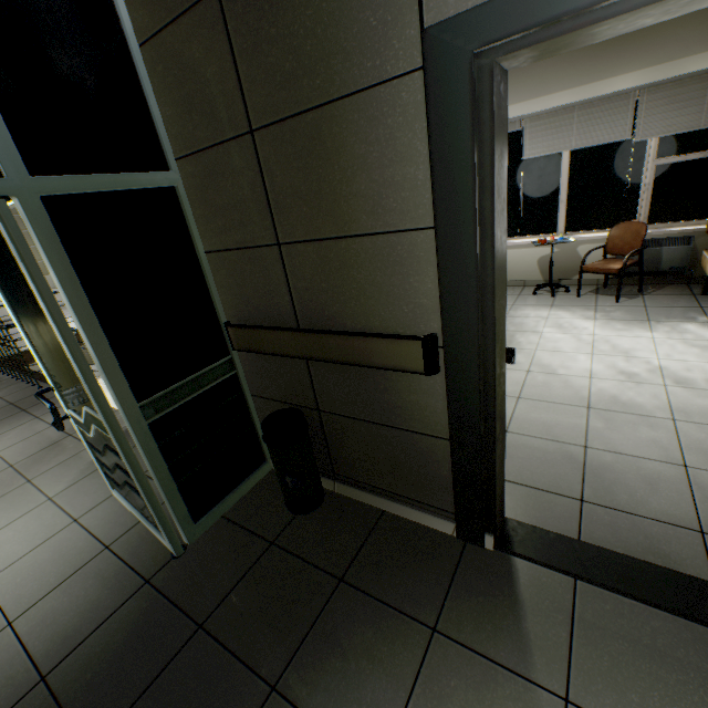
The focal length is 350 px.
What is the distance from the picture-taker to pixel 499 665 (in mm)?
1402

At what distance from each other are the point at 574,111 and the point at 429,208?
5.01 m

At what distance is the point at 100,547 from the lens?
2283 millimetres

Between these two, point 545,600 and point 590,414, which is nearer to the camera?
point 545,600

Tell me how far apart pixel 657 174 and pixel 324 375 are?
215 inches

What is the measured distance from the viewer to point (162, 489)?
2.01 m

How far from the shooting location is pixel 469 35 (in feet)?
3.34

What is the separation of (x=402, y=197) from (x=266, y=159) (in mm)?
691

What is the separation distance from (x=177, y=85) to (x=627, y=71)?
5339 mm

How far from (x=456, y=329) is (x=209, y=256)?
1503 mm

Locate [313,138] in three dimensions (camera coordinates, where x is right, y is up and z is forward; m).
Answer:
(-0.16, 0.87, 1.43)

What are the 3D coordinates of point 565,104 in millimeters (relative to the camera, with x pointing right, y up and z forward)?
(2801, 3298, 4680)

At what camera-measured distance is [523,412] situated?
2840 millimetres

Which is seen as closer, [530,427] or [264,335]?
[264,335]

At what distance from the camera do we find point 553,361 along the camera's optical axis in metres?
3.49

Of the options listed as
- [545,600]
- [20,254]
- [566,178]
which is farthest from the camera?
[566,178]

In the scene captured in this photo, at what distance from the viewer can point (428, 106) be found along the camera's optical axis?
1145 mm

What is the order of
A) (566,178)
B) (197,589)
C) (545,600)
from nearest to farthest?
(545,600), (197,589), (566,178)

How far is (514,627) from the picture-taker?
1.51 m

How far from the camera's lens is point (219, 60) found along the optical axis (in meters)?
1.51

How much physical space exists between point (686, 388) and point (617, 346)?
2.79ft

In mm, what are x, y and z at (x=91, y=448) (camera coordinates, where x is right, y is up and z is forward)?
(-1855, -668, 2500)

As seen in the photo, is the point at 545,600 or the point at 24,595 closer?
the point at 545,600
